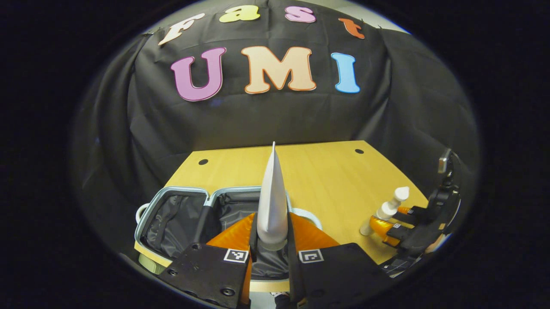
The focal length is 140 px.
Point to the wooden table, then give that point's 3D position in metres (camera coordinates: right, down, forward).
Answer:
(326, 180), at (0.207, 0.106, 0.510)

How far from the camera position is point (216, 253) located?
0.186ft

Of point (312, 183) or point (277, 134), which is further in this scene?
point (277, 134)

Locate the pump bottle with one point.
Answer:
[389, 208]

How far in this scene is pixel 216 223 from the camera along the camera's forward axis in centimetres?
31.4

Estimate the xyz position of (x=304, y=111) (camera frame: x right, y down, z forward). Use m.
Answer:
(0.162, -0.280, 0.696)

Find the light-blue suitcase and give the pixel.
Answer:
[148, 210]

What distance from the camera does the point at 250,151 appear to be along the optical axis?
0.758 m

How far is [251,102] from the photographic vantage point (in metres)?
0.636

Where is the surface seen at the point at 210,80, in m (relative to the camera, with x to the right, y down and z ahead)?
(-0.318, -0.430, 0.527)

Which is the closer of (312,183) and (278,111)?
(312,183)

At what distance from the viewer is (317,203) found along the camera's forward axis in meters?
0.412

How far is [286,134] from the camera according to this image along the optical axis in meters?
0.775

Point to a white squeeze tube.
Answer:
(272, 193)

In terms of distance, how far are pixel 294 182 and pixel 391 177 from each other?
46.7 centimetres

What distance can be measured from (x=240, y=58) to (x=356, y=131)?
847mm

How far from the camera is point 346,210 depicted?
1.205 feet

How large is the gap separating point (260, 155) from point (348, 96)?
2.118 feet

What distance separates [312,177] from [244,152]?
0.401 meters

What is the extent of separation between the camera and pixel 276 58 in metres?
0.505

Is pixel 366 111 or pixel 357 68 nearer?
pixel 357 68
